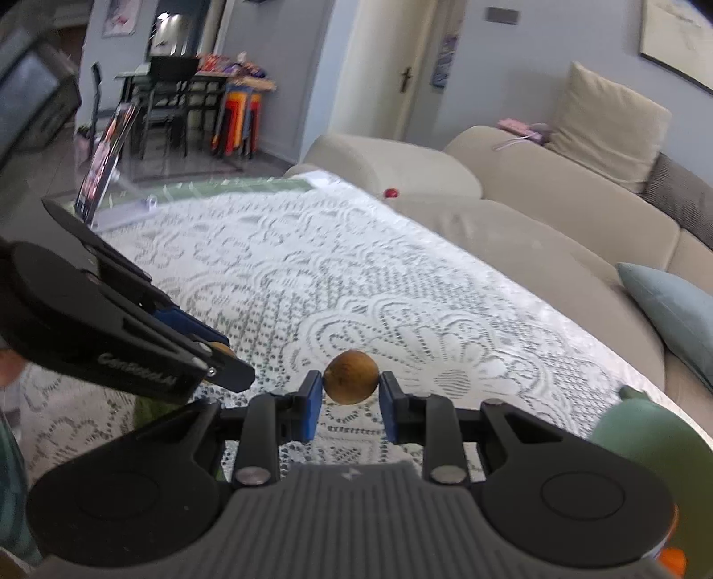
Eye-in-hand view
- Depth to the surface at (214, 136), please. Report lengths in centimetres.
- It's 241.2 cm away.
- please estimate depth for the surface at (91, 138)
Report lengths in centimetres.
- Estimated at 202.3 cm.
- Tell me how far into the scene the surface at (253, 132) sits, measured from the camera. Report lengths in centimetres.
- Roughly 239.4 cm.
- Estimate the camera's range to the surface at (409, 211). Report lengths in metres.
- Estimated at 0.671 m.
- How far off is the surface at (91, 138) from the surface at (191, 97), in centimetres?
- About 113.2 cm.
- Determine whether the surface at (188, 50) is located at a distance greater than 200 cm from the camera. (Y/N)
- Y.
